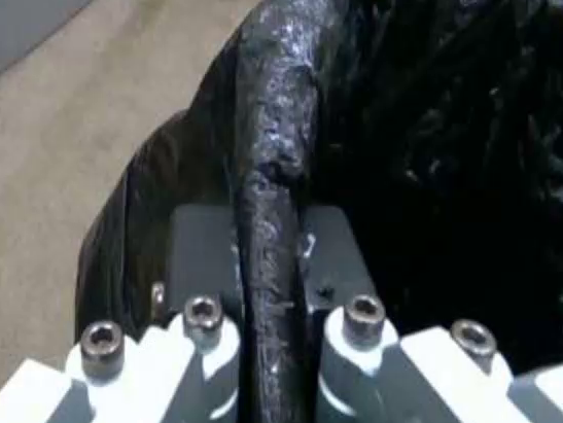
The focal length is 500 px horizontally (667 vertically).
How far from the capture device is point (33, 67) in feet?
2.526

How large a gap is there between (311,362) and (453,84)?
0.423ft

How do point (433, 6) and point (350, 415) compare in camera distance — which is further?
point (433, 6)

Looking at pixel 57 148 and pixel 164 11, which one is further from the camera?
pixel 164 11

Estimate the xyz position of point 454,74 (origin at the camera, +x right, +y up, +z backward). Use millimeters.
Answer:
(62, 38, -195)

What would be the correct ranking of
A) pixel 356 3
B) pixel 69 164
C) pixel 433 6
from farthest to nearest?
1. pixel 69 164
2. pixel 433 6
3. pixel 356 3

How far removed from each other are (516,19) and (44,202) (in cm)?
58.2

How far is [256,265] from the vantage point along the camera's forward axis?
0.102 m

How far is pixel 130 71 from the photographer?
838 mm

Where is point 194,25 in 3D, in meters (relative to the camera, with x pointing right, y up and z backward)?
(-0.175, 0.279, -0.985)

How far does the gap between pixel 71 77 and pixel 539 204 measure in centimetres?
73.2

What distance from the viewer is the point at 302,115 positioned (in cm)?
12.1

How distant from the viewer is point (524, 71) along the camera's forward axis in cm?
20.1

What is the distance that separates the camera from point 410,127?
202 mm

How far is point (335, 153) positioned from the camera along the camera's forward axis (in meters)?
0.189

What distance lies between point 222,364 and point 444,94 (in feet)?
0.468

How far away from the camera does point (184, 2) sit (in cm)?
103.0

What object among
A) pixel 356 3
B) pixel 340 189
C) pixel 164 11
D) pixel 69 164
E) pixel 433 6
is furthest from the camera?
pixel 164 11

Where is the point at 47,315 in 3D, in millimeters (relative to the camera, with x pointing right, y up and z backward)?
(-260, -87, -531)

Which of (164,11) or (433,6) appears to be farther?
(164,11)

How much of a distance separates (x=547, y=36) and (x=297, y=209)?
12.9cm

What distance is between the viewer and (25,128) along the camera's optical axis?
685 millimetres
